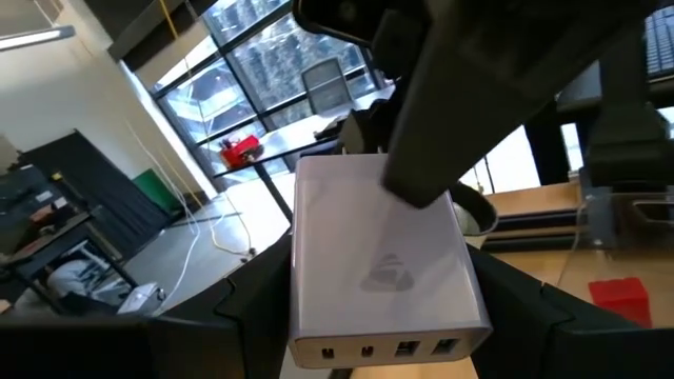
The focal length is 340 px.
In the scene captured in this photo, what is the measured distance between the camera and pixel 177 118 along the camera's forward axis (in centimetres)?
463.6

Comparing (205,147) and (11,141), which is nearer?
(11,141)

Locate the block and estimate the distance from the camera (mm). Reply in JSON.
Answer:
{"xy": [379, 264], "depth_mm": 81}

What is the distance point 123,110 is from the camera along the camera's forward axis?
4.42 meters

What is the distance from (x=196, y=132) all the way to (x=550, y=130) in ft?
15.18

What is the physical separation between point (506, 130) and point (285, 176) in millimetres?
4164

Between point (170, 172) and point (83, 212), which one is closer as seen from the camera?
point (83, 212)

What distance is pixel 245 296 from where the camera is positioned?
67mm

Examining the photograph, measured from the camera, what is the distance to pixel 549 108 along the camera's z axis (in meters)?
0.77

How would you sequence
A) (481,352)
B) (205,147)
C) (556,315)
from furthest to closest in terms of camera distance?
(205,147) → (481,352) → (556,315)

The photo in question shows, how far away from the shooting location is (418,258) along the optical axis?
8.2cm

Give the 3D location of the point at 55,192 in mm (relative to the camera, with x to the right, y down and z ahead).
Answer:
(-2102, -5, 2487)

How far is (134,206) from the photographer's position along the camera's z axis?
14.391ft

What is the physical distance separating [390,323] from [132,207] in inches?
199.30

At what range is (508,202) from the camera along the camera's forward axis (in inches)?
24.85

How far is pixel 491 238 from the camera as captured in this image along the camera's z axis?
22.26 inches

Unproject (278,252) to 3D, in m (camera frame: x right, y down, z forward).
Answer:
(-0.017, 0.016, 0.091)

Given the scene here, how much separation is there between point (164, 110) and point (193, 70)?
91.6 centimetres
